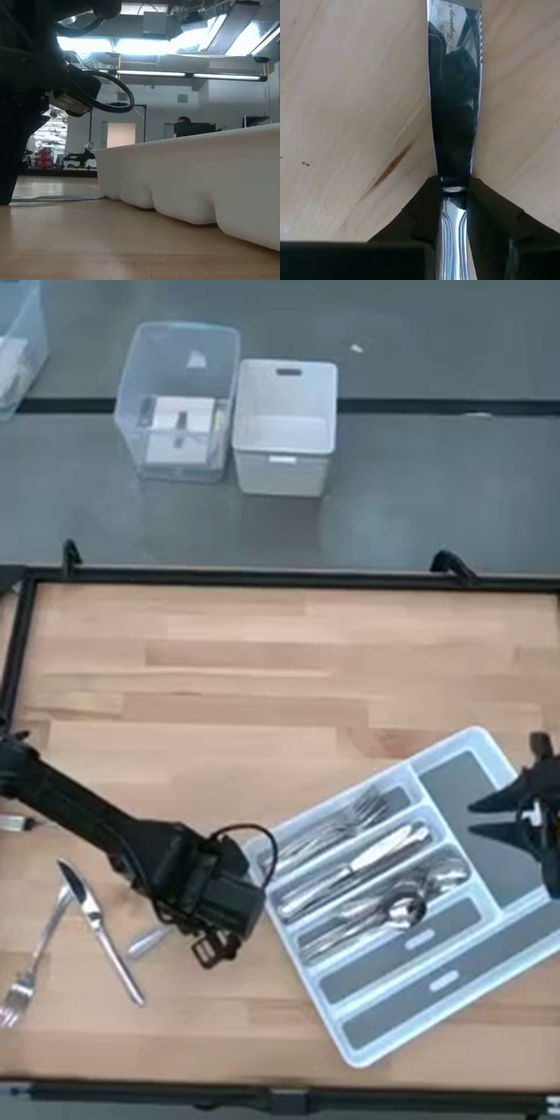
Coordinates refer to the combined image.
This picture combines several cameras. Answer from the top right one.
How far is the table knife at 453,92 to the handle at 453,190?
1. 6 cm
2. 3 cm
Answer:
2.
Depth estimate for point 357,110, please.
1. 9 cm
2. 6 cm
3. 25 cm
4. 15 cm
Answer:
1.
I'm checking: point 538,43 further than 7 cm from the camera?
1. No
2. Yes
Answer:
2.
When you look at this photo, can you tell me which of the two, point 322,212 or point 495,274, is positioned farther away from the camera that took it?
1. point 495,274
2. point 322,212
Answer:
2.
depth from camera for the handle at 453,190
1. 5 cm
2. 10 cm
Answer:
2.
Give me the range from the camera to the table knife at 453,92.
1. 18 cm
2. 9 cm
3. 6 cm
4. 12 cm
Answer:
2.
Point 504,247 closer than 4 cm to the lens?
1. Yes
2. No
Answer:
2.
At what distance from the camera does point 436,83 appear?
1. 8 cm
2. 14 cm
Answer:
1.
